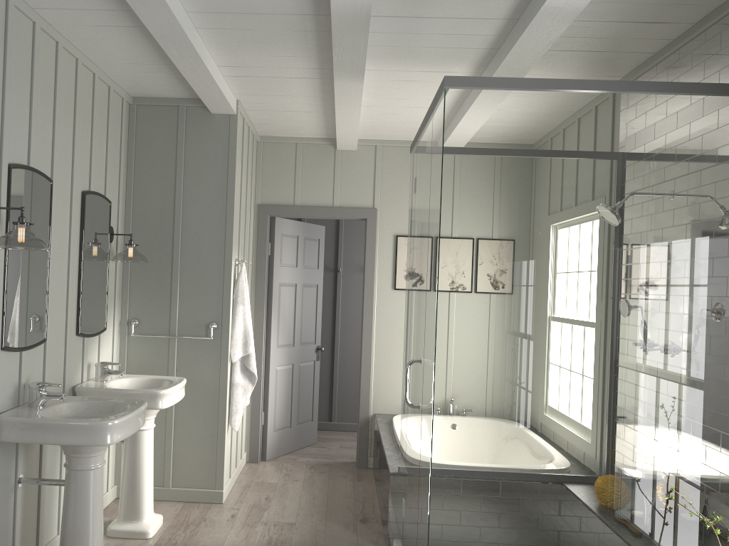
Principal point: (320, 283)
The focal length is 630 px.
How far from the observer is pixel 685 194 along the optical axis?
241cm

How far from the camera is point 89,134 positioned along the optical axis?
3706 millimetres

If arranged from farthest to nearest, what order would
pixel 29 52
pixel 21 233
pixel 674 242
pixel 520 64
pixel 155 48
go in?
pixel 155 48 → pixel 520 64 → pixel 29 52 → pixel 21 233 → pixel 674 242

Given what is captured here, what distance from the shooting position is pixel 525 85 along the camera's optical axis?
7.93ft

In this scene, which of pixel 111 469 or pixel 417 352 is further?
pixel 111 469

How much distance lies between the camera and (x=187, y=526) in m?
3.91

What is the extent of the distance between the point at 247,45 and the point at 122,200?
5.06ft

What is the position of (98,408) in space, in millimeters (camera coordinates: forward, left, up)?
(3211, 1133, -642)

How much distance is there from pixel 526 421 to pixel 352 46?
6.19 ft

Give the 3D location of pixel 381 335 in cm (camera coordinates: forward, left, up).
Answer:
(532, -52, -44)

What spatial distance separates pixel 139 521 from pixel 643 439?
278 cm

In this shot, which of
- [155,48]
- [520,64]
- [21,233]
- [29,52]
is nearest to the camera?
[21,233]

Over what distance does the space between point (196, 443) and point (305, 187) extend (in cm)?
230

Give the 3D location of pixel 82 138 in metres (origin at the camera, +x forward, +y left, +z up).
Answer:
(3.61, 1.37, 0.83)

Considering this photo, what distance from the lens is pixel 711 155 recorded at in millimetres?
2409

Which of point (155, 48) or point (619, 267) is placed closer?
point (619, 267)

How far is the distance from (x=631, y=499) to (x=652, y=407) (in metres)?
0.36

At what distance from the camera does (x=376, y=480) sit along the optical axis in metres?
4.76

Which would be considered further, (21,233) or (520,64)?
(520,64)

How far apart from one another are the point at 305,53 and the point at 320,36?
0.84ft

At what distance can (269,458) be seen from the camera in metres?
5.42

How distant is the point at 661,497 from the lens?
7.90 ft

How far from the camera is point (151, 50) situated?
11.3ft
